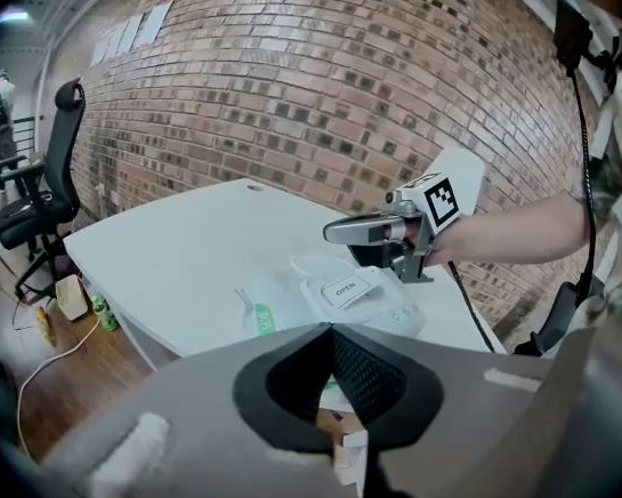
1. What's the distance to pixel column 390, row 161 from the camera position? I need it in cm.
approximately 51.3 cm
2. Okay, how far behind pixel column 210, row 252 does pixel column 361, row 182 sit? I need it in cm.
approximately 33.1 cm
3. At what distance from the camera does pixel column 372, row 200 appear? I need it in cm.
approximately 58.6 cm
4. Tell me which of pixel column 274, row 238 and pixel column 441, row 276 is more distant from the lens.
pixel column 441, row 276
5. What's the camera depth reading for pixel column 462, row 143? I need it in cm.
approximately 42.2 cm
